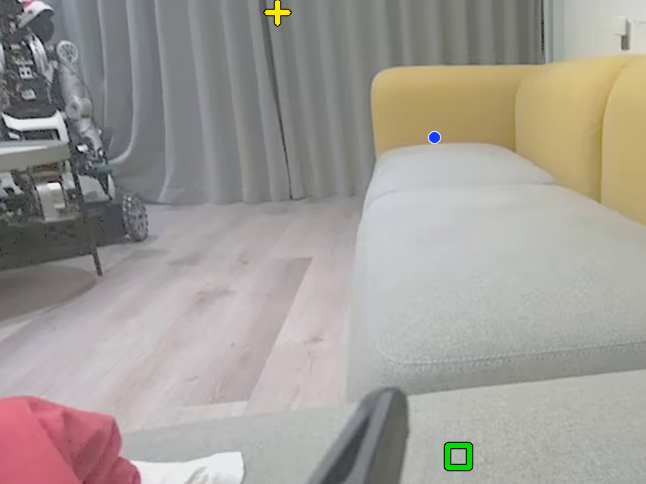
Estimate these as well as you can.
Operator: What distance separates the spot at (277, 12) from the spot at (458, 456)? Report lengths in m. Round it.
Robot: approx 3.7 metres
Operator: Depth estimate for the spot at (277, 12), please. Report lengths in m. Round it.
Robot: I'd estimate 3.9 metres.
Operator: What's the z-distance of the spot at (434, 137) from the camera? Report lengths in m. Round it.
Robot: It's 3.0 metres away.
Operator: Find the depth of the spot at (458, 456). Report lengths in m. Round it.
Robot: Roughly 0.4 metres from the viewpoint.
